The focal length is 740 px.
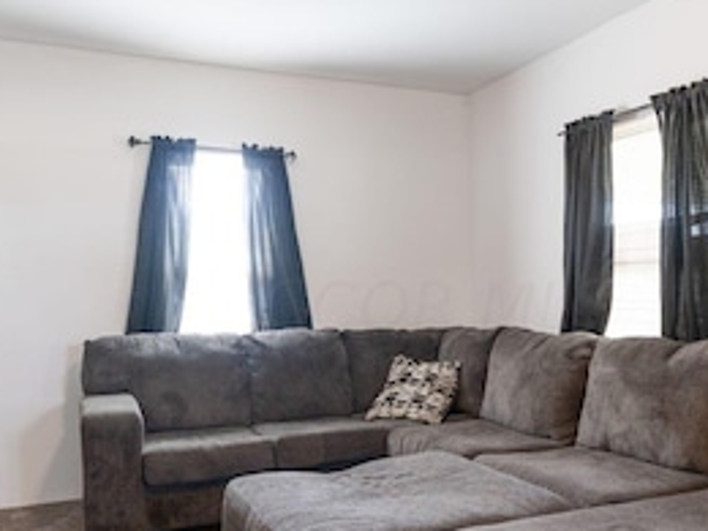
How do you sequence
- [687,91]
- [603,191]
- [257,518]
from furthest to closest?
1. [603,191]
2. [687,91]
3. [257,518]

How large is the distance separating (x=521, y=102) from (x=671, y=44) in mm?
1280

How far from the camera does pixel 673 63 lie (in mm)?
3253

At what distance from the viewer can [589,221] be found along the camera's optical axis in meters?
3.69

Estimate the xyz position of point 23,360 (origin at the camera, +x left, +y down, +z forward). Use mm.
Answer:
(1726, 520, 4153)

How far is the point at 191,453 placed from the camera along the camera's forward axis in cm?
343

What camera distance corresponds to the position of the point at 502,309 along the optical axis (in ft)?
15.3

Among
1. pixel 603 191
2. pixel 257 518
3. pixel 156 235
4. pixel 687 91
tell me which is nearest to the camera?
pixel 257 518

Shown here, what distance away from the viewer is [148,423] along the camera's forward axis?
3.87 meters

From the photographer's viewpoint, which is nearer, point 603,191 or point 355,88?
point 603,191

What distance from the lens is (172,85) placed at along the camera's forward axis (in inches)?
176

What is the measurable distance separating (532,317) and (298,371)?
1413 millimetres

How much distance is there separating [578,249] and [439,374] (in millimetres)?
1016

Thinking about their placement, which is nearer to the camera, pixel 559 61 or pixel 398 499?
pixel 398 499

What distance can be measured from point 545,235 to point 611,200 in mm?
652

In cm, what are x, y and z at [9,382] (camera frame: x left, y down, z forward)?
(178, 63, 412)

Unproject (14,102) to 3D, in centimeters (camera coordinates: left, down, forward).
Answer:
(175, -85, 421)

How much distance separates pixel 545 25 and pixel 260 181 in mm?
1865

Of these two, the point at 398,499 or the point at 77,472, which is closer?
the point at 398,499

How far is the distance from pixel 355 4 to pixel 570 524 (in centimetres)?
257

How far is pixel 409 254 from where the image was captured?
16.2 ft

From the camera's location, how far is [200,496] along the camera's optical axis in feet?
11.4

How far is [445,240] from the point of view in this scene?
16.5 ft
